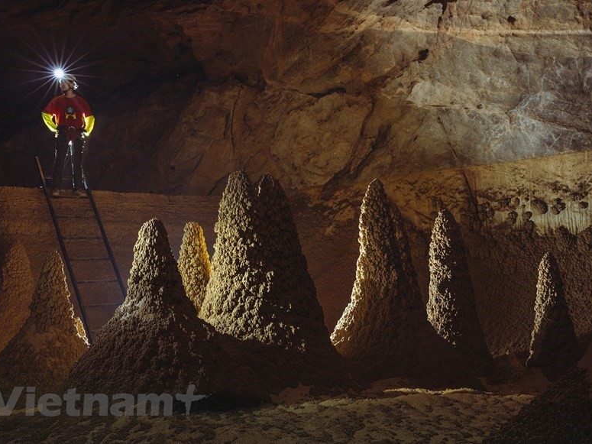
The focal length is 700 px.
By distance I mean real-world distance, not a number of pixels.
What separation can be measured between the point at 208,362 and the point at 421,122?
304 inches

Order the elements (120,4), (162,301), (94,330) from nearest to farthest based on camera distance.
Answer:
(162,301)
(94,330)
(120,4)

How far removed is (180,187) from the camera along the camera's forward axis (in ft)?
44.2

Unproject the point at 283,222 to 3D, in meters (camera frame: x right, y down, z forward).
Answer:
(-0.13, 0.00, 6.78)

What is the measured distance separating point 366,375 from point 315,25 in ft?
19.5

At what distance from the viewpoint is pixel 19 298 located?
31.3 feet

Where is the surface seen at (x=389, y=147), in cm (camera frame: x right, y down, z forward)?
(167, -134, 1258)

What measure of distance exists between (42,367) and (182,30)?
7064 millimetres

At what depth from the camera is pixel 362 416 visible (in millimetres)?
5206

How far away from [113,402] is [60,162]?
6.04m

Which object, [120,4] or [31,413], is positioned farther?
[120,4]

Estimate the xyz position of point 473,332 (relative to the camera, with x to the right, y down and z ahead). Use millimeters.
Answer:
(2168, 1346, 8606)

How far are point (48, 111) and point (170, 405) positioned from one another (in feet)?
22.4

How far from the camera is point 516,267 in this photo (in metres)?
11.2

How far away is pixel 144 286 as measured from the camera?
5.98 metres

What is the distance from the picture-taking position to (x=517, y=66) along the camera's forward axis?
10.3 m

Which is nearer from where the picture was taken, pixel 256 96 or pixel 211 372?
pixel 211 372

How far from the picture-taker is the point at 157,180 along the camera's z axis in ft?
44.9

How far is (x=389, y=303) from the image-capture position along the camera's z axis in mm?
7505

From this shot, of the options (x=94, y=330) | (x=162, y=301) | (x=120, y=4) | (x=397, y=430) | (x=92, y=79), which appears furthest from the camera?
(x=92, y=79)

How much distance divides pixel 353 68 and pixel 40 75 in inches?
286

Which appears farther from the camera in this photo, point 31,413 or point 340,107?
point 340,107

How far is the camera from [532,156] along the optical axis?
36.9 ft
